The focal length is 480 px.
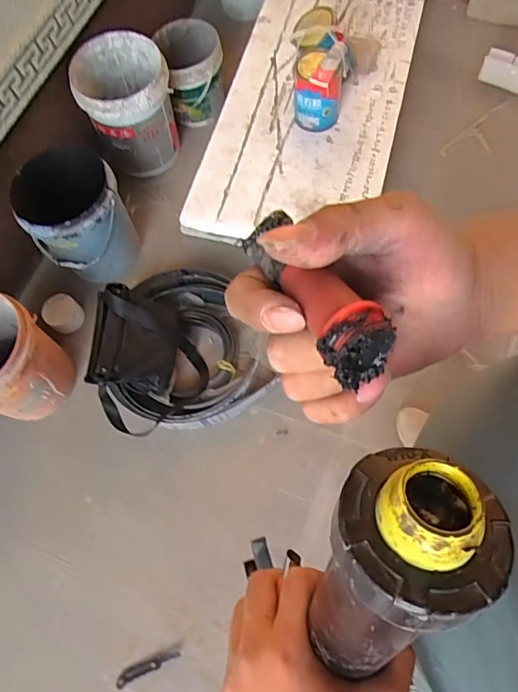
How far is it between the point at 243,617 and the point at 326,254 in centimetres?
24.8

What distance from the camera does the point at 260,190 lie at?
1.515 m

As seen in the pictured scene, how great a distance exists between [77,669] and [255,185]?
1.433m

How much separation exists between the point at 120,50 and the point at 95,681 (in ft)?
5.998

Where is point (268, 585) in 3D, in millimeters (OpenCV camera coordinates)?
(7, 161, 325)

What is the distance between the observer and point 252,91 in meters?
1.623

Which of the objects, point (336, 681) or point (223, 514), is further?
point (223, 514)

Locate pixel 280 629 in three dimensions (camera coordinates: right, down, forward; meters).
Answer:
(0.013, 0.166, 0.283)

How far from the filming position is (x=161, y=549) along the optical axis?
4.380 ft

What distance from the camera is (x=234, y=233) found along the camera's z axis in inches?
58.78

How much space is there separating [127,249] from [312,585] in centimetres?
142.7

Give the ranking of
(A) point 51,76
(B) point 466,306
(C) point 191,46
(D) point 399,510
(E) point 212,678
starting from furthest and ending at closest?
(C) point 191,46 > (A) point 51,76 > (E) point 212,678 > (B) point 466,306 > (D) point 399,510

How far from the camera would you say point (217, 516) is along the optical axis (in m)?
1.358

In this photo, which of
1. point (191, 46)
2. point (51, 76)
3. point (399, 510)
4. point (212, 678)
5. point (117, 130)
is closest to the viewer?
point (399, 510)

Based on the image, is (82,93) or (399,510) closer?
(399,510)

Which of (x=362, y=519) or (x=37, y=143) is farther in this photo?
(x=37, y=143)

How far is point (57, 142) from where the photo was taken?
1.474 metres

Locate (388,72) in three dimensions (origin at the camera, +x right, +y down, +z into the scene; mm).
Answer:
(433, -915, 1616)

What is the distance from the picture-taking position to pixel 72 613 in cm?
128.8

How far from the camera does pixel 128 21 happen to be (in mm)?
1662

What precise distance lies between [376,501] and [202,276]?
54.65 inches

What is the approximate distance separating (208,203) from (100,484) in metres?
0.905

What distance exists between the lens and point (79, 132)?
1.536 meters
